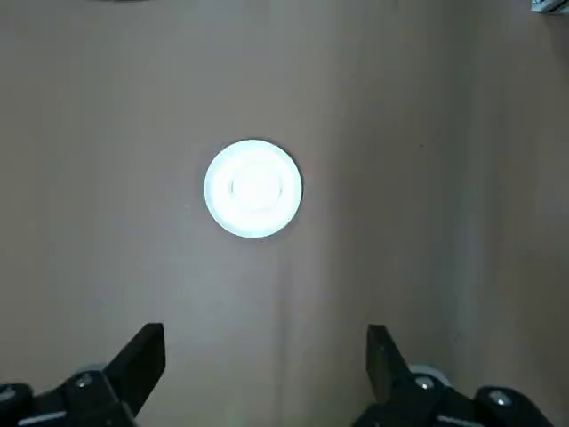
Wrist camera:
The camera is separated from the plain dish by 673 mm.
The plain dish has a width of 190 mm.
